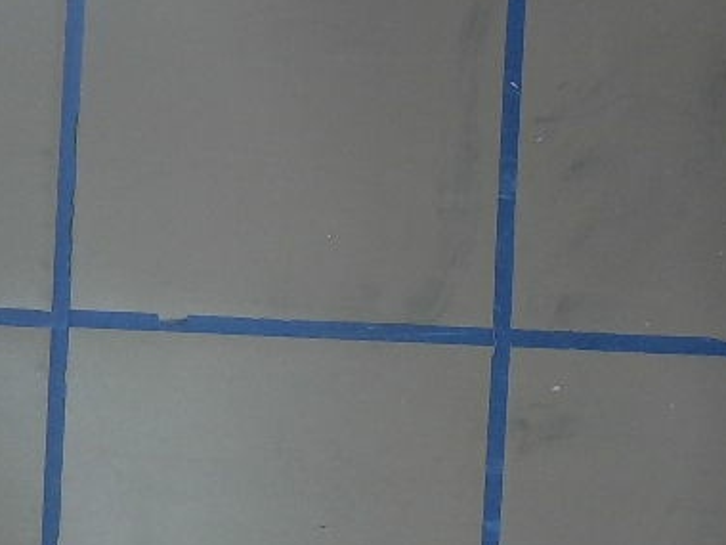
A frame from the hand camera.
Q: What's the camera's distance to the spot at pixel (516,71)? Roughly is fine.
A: That's 49 centimeters.
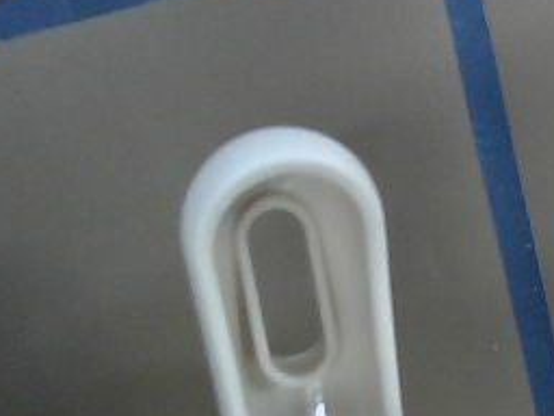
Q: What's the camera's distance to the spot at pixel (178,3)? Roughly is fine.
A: That's 24 centimeters.
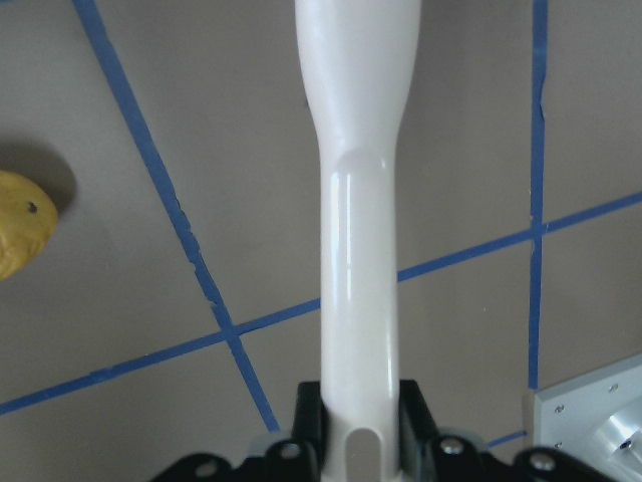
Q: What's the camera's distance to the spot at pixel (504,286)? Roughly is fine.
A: That's 38 centimeters.
